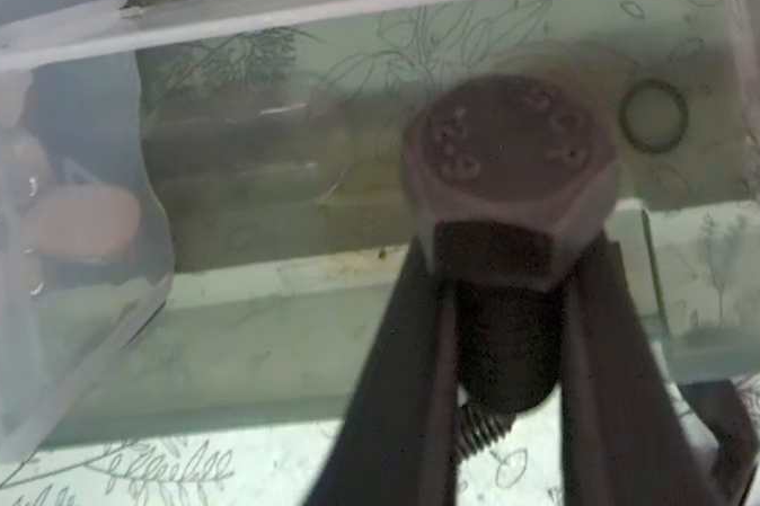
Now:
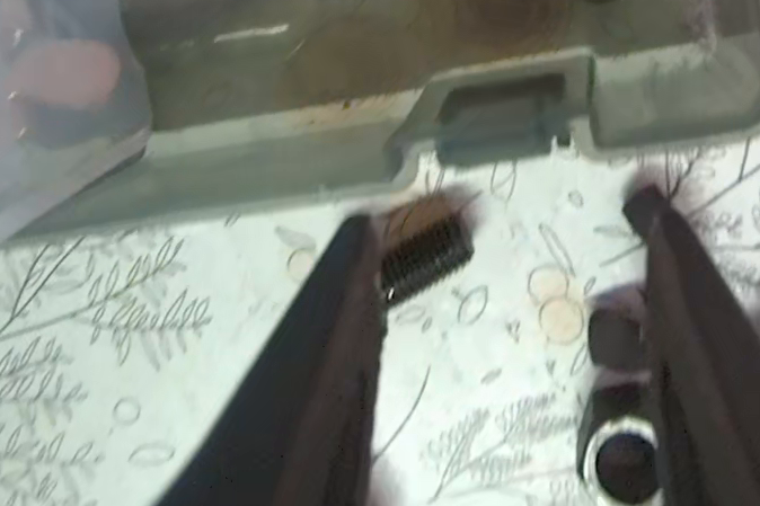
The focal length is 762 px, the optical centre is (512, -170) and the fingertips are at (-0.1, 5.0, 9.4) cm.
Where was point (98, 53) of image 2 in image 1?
[117, 198]
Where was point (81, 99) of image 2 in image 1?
[100, 250]
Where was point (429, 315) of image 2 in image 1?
[470, 478]
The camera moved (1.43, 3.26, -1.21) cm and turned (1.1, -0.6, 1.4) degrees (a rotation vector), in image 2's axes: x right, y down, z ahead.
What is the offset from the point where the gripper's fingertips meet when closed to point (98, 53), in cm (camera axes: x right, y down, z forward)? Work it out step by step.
In image 1: (117, 198)
Lens distortion: small
Without the rotation = (117, 198) rotated by (-1.1, 0.6, -1.4) degrees = (133, 224)
Shift in y = 224 - 53 = 171 px
Pixels from centre = 224 - (-170) = 394 px
Depth = (focal length * move down - pixels from centre * move ahead) / shift = (762 * 3.26 - 394 * (-1.21)) / 171 = (2484.12 - (-476.74)) / 171 = 2960.86 / 171 = 17.3 cm
Right of the camera ≈ -9.4 cm
Down from the camera ≈ 4.8 cm
Offset = (right, down, depth) - fingertips = (-9.4, 4.8, 17.3) - (-0.1, 5.0, 9.4) = (-9.3, -0.2, 7.9) cm
Would the fingertips close on that exact spot? no
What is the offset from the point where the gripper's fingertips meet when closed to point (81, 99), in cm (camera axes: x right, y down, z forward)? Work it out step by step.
In image 1: (100, 250)
Lens distortion: small
Without the rotation = (100, 250) rotated by (-1.1, 0.6, -1.4) degrees = (116, 277)
Shift in y = 277 - 99 = 178 px
Pixels from centre = 277 - (-170) = 447 px
Depth = (focal length * move down - pixels from centre * move ahead) / shift = (762 * 3.26 - 447 * (-1.21)) / 178 = (2484.12 - (-540.87)) / 178 = 3024.99 / 178 = 17.0 cm
Right of the camera ≈ -9.6 cm
Down from the camera ≈ 5.6 cm
Offset = (right, down, depth) - fingertips = (-9.6, 5.6, 17.0) - (-0.1, 5.0, 9.4) = (-9.5, 0.6, 7.6) cm
Would the fingertips close on that exact spot? no
